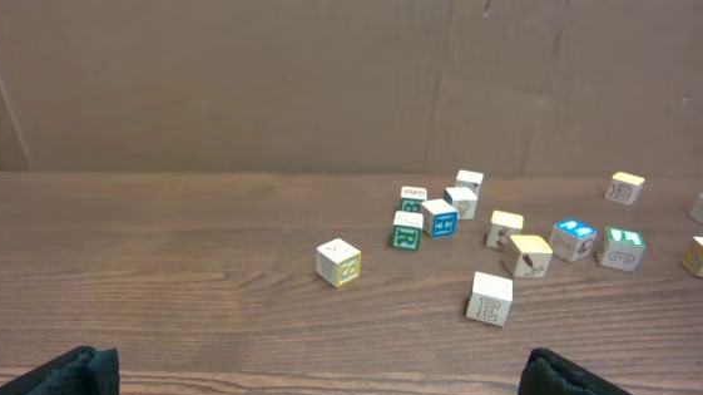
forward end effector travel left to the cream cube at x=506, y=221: 32.0 cm
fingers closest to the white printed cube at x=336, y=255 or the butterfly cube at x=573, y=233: the white printed cube
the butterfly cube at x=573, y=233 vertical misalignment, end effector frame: 11.5 cm down
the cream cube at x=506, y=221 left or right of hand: right
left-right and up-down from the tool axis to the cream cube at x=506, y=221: 21.7 cm right / 11.3 cm down
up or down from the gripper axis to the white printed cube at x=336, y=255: down
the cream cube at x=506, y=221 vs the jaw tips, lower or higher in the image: higher
